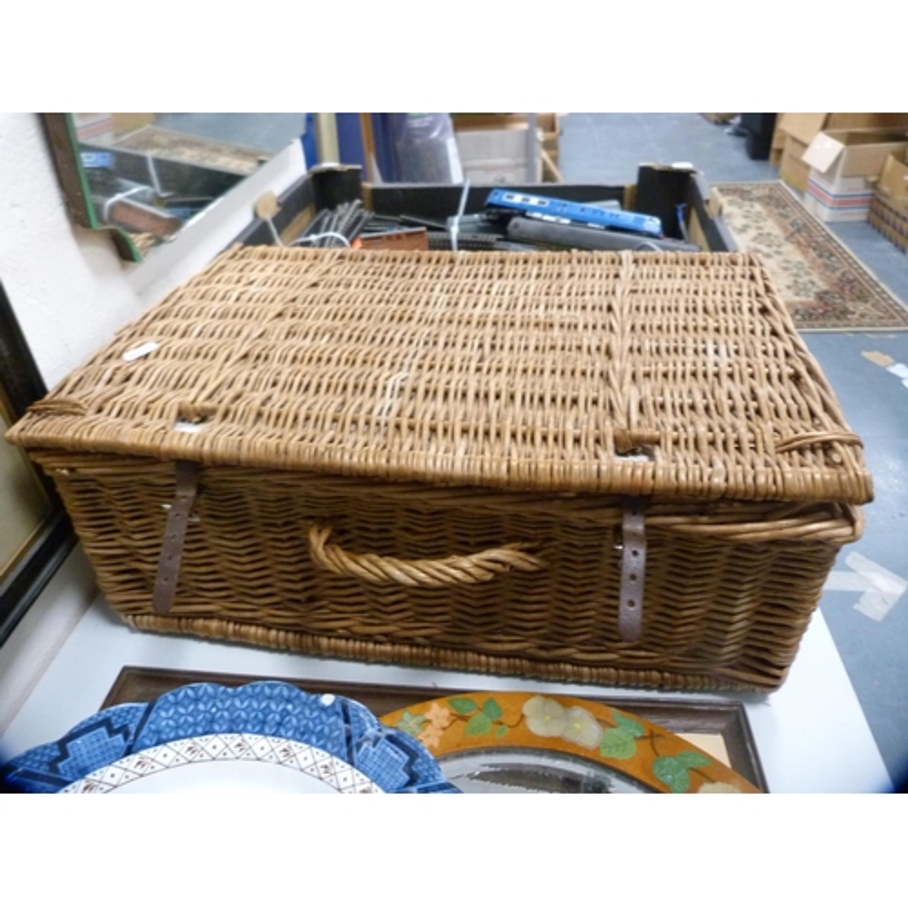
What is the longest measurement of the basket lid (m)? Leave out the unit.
0.504
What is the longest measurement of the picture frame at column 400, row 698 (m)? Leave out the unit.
0.418
